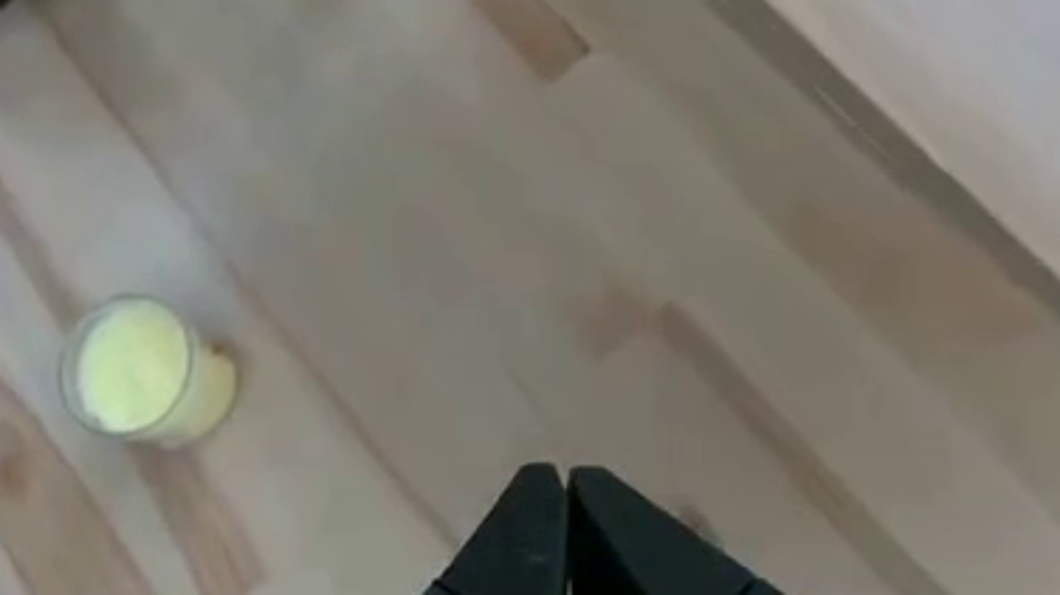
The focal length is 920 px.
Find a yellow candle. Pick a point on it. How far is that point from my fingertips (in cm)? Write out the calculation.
Where the fingertips would meet: pixel (583, 515), depth ≈ 10.9 cm
Yellow candle: pixel (145, 379), depth ≈ 32.2 cm
Forward = object depth - fingertip depth = 32.2 - 10.9 = 21.3 cm
Right of the fingertips ≈ -13.3 cm
Down from the fingertips ≈ -1.1 cm
Distance = √(forward² + right² + down²) = √(21.3² + (-13.3)² + (-1.1)²) = 25.1 cm
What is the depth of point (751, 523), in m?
0.319
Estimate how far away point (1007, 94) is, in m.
0.187
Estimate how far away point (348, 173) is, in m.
0.369
